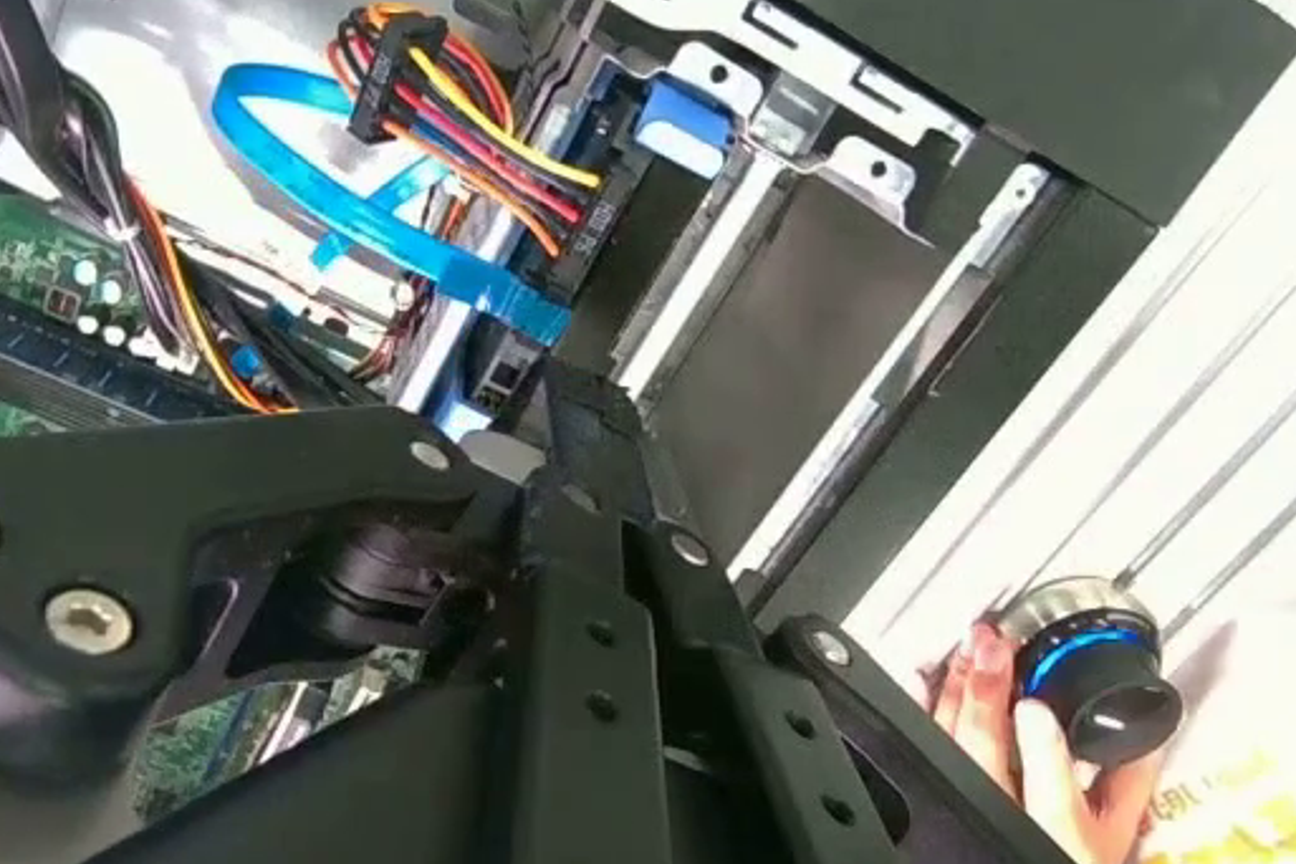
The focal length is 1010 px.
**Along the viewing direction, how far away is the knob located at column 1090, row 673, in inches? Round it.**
The depth is 16 in.

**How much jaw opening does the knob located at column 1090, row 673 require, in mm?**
Probably around 63 mm.

